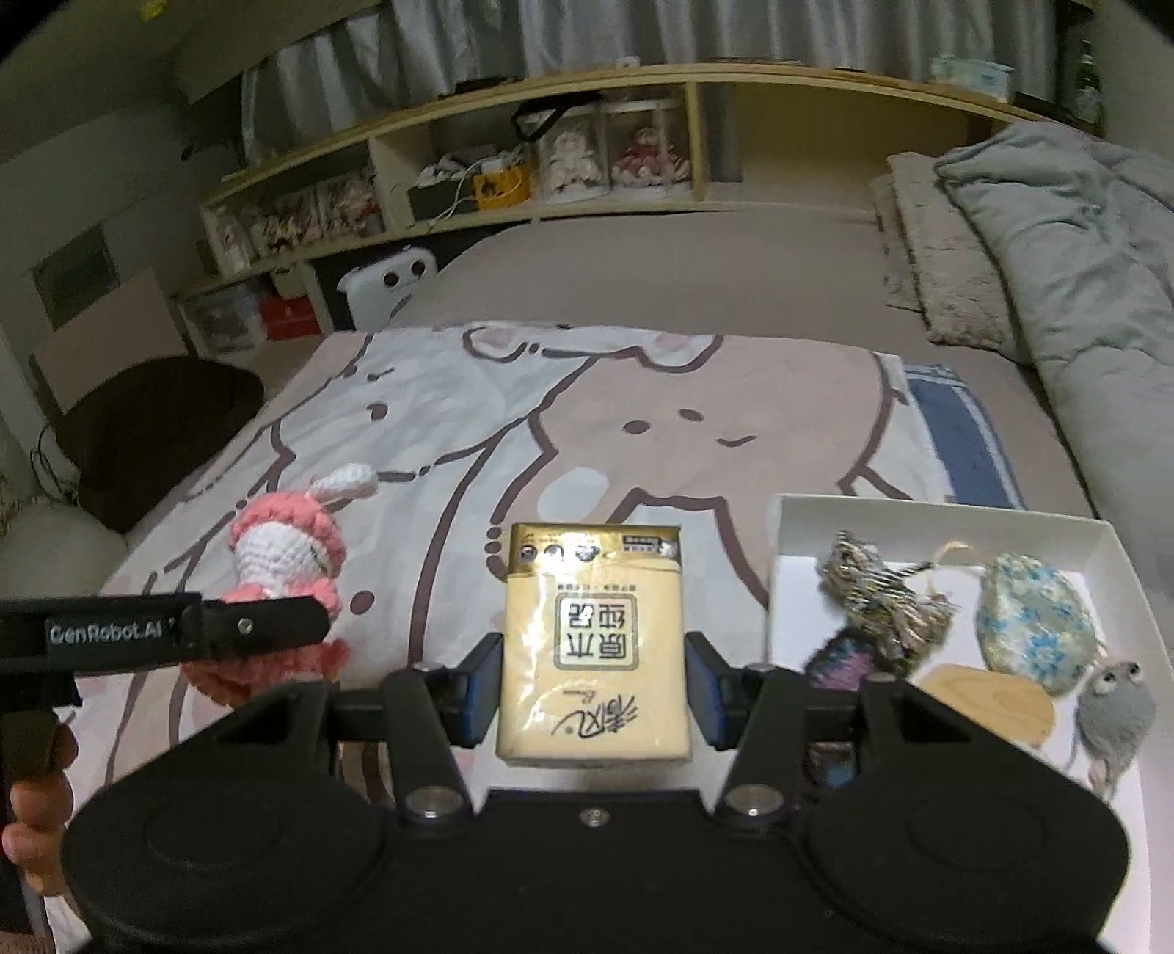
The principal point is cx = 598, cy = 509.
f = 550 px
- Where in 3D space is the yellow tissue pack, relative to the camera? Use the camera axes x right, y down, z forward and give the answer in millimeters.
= (-1, 37, 128)
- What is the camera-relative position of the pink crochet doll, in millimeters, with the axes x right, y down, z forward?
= (-121, 14, 187)
